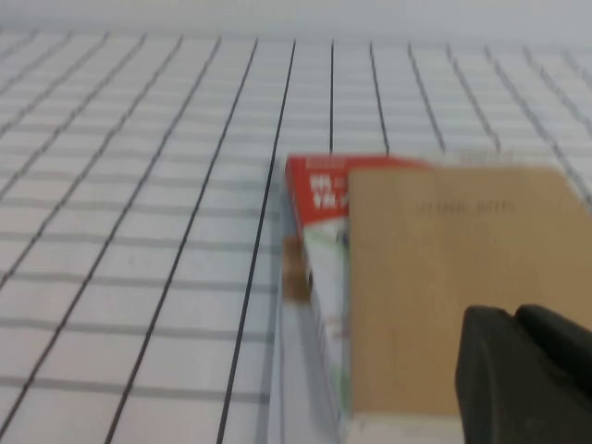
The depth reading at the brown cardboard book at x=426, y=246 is 31.3 cm.
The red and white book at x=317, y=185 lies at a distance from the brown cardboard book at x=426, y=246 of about 10.0 cm.
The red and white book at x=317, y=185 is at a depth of 38.4 cm.
